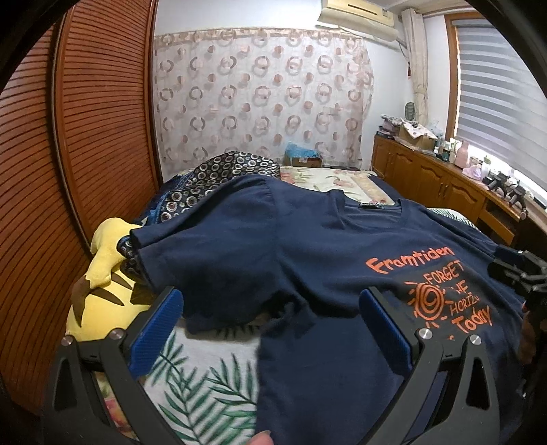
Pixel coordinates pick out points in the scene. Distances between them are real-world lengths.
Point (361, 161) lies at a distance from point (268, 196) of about 2267 millimeters.
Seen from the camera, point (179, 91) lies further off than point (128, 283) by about 1225 millimeters.
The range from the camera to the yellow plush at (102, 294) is 295 millimeters.
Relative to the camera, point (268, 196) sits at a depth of 273 millimeters.
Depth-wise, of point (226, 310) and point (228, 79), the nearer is point (226, 310).
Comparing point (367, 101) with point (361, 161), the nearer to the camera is point (367, 101).
